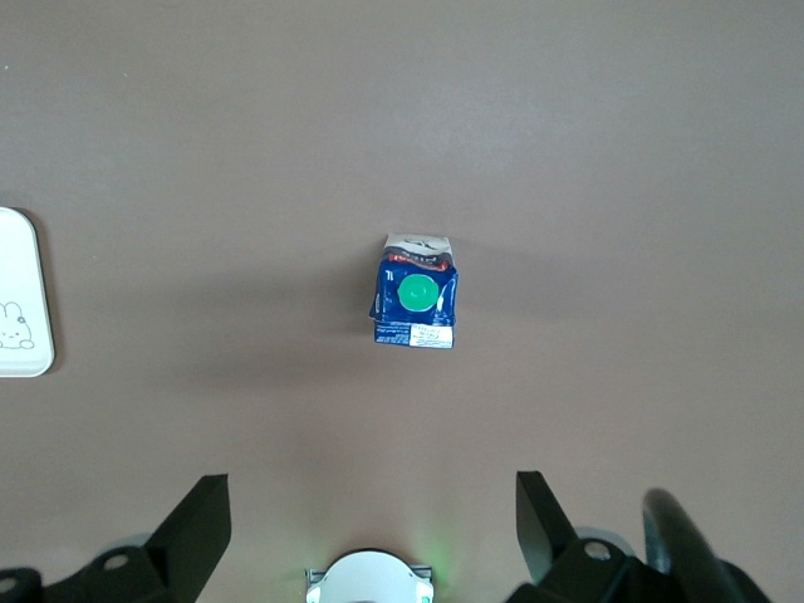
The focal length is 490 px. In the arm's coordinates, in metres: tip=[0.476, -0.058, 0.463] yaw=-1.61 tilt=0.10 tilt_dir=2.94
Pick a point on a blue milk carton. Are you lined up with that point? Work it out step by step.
Blue milk carton: at (411, 313)
Where the gripper would land: (393, 307)
Offset right in the picture ≈ 0.015 m
Offset up in the picture ≈ -0.005 m
Picture right, in the arm's axes = (cos(yaw), sin(yaw)) = (cos(-1.61), sin(-1.61)) = (-0.039, -0.999)
Picture up, in the arm's axes = (-sin(yaw), cos(yaw)) = (0.999, -0.039)
Move = offset right · picture right + offset up · picture up = 0.015 · (-0.039, -0.999) + (-0.005) · (0.999, -0.039) = (-0.006, -0.015) m
Target = tip + move = (0.476, -0.058) + (-0.006, -0.015) = (0.470, -0.073) m
Distance to move = √((-0.006)² + (-0.015)²) = 0.016 m
Lined up (within 0.02 m)? 0.016 < 0.02, so yes
